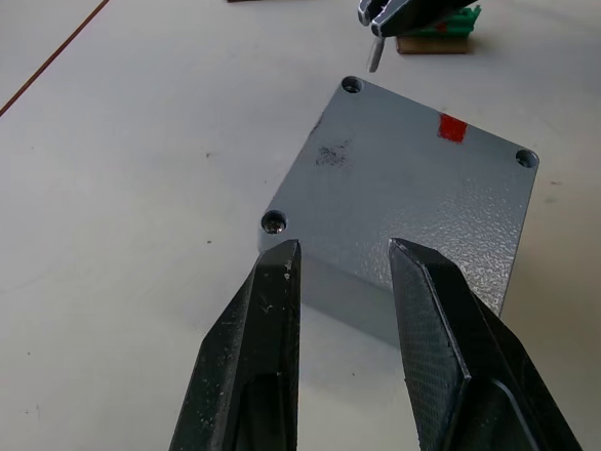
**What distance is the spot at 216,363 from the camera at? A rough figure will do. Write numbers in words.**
six centimetres

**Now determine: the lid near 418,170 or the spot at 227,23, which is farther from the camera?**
the spot at 227,23

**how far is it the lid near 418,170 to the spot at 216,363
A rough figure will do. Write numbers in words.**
ten centimetres

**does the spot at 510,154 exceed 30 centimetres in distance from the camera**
no

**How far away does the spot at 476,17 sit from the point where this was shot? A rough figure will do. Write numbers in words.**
twenty-two centimetres

